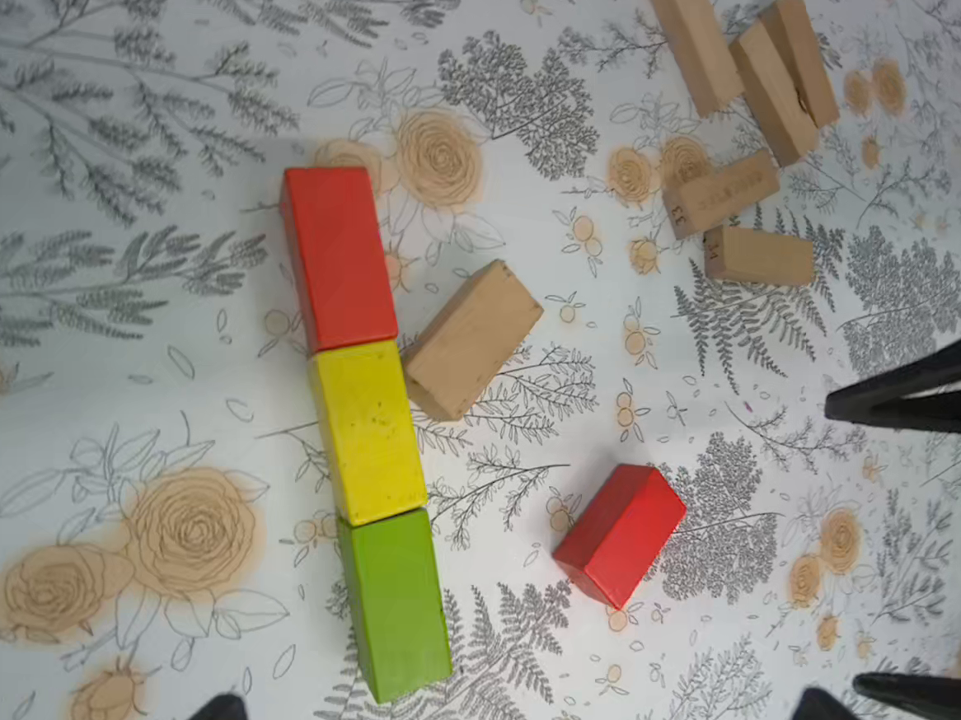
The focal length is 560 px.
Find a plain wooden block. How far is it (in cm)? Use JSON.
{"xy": [471, 338], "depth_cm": 21.9}
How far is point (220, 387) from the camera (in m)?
0.206
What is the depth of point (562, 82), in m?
0.276
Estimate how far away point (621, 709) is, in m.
0.280
